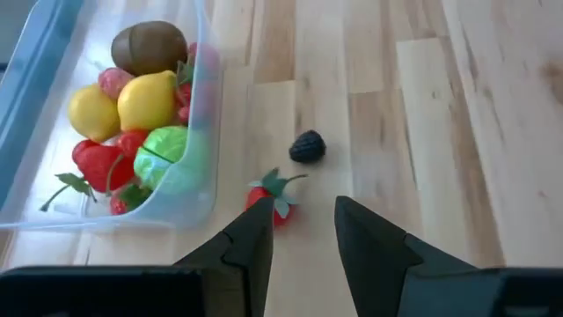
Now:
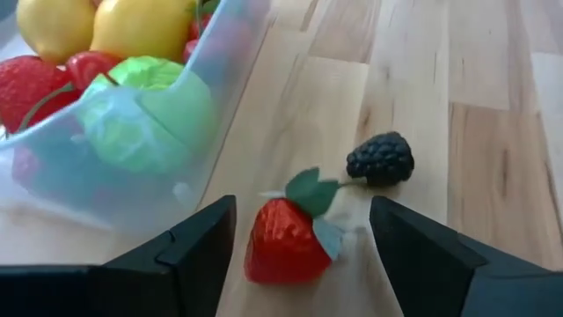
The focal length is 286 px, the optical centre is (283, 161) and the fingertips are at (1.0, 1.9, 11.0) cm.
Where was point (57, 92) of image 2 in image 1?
[116, 161]
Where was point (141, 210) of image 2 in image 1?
[185, 212]
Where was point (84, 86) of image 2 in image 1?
[132, 156]
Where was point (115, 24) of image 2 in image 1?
[131, 110]
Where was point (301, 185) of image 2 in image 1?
[269, 180]
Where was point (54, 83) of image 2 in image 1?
[112, 156]
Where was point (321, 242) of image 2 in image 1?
[278, 211]
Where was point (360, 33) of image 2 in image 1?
[285, 57]
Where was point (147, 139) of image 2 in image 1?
[179, 176]
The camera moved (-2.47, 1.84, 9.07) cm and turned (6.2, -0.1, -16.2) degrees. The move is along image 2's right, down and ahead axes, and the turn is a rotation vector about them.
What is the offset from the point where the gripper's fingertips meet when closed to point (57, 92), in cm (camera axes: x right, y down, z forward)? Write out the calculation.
Same point in image 1: (116, 161)
Lens distortion: small
Corrected for the turn = (116, 161) rotated by (-6.2, 0.1, 16.2) degrees = (119, 145)
Disparity in x = 119 - 57 = 62 px
Pixels from centre = 119 - 283 = -164 px
Depth = (focal length * move right - pixels from centre * move ahead) / disparity = (286 * (-2.47) - (-164) * 9.07) / 62 = (-706.42 - (-1487.48)) / 62 = 781.06 / 62 = 12.6 cm
Right of the camera ≈ -10.1 cm
Down from the camera ≈ -3.1 cm
From the fingertips = (right, down, depth) - fingertips = (-10.1, -3.1, 12.6) - (1.0, 1.9, 11.0) = (-11.1, -5.0, 1.6) cm
Would closing now pinch that exact spot? no
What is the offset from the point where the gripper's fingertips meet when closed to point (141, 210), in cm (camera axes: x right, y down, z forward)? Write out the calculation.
Same point in image 1: (185, 212)
Lens distortion: small
Corrected for the turn = (185, 212) rotated by (-6.2, 0.1, 16.2) degrees = (169, 214)
Disparity in x = 169 - 141 = 28 px
Pixels from centre = 169 - 283 = -114 px
Depth = (focal length * move right - pixels from centre * move ahead) / disparity = (286 * (-2.47) - (-114) * 9.07) / 28 = (-706.42 - (-1033.98)) / 28 = 327.56 / 28 = 11.7 cm
Right of the camera = (x - centre x) * depth / focal length = (141 - 283) * 11.7 / 286 = -5.8 cm
Down from the camera = (y - centre y) * depth / focal length = (210 - 161) * 11.7 / 286 = 2.0 cm
From the fingertips = (right, down, depth) - fingertips = (-5.8, 2.0, 11.7) - (1.0, 1.9, 11.0) = (-6.8, 0.1, 0.7) cm
Would closing now pinch that exact spot? no
